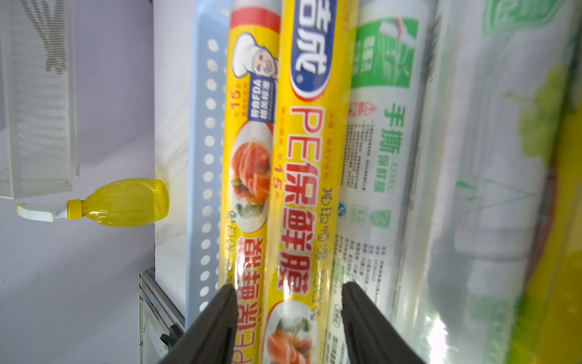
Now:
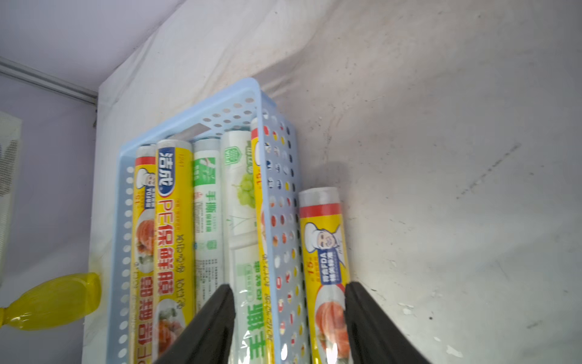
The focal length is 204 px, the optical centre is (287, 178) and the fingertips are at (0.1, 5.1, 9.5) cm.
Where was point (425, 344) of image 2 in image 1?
out of view
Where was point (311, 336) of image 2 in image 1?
out of view
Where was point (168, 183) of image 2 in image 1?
[317, 67]
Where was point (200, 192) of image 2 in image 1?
[370, 103]
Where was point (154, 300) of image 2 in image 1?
[265, 284]
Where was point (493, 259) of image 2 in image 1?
out of view
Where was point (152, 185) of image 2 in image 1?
[262, 73]
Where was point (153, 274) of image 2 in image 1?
[263, 242]
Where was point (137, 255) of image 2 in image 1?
[233, 201]
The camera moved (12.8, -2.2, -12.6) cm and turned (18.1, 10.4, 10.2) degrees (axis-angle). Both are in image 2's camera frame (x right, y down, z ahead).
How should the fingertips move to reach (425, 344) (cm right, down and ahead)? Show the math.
Same point in image 1: out of view, so can't triangulate
Depth ≈ 16.4 cm
Right of the camera ≈ 11.1 cm
Down from the camera ≈ 12.5 cm
Offset = (right, down, depth) - fingertips = (11.1, 12.5, 16.4) - (0.1, 5.1, 9.5) = (11.0, 7.4, 6.9) cm
Between the fingers? no
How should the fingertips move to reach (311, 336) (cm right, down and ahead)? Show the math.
Same point in image 1: out of view, so can't triangulate
Depth ≈ 17.7 cm
Right of the camera ≈ 2.1 cm
Down from the camera ≈ 12.8 cm
Offset = (right, down, depth) - fingertips = (2.1, 12.8, 17.7) - (0.1, 5.1, 9.5) = (2.0, 7.7, 8.2) cm
Between the fingers? no
